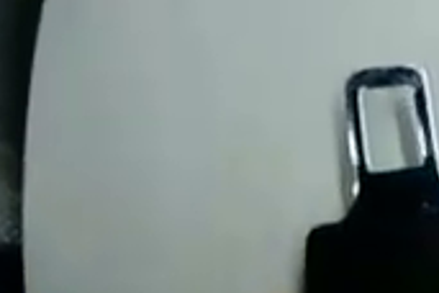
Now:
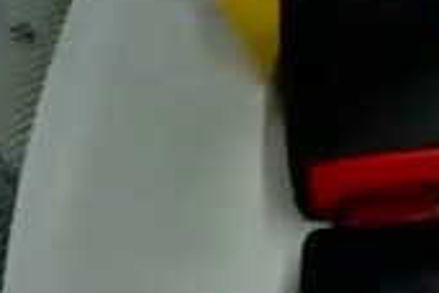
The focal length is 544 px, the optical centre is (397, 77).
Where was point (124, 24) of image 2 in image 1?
out of view
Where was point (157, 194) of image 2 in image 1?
out of view
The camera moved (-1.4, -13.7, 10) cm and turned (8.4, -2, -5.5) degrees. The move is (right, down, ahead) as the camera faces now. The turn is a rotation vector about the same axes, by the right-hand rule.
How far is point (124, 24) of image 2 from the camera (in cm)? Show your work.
In image 1: out of view, so can't triangulate
Estimated depth ≈ 18.4 cm
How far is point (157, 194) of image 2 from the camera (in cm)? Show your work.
In image 1: out of view, so can't triangulate
Estimated depth ≈ 14.6 cm
